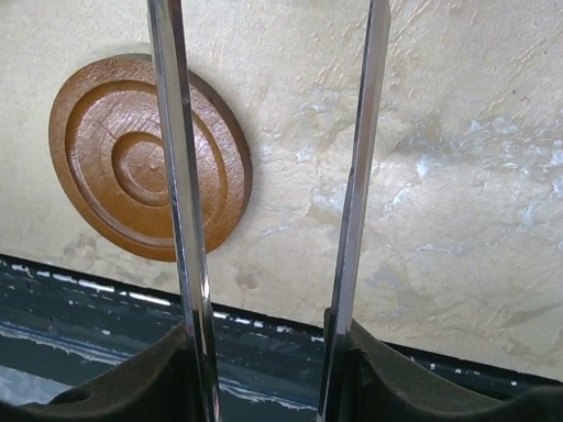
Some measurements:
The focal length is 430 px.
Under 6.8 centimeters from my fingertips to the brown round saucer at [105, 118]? No.
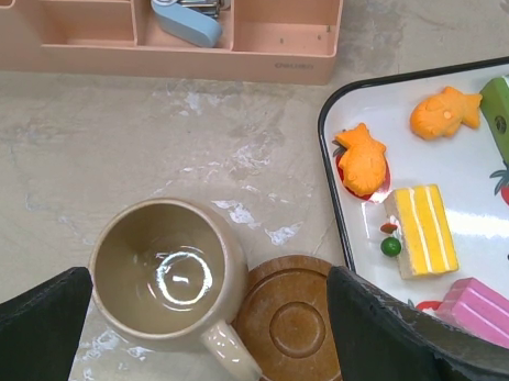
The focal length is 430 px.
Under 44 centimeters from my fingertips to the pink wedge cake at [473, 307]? Yes.
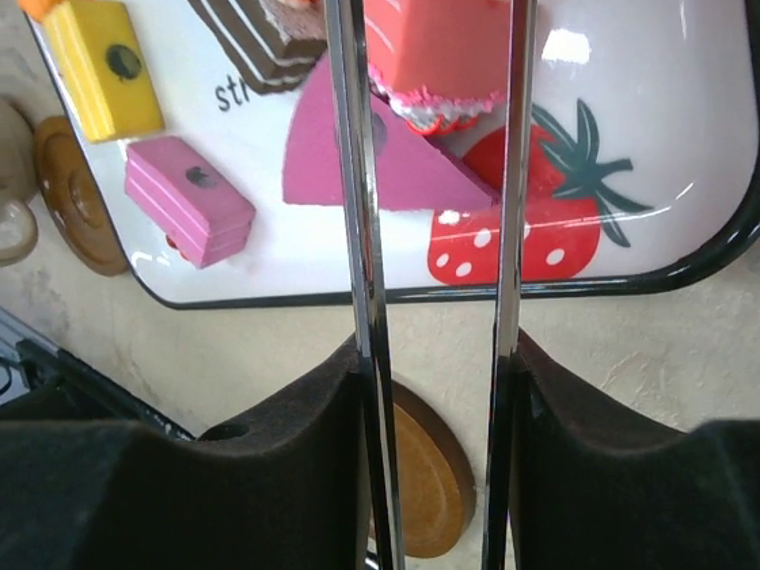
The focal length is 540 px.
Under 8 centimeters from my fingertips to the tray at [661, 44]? No.
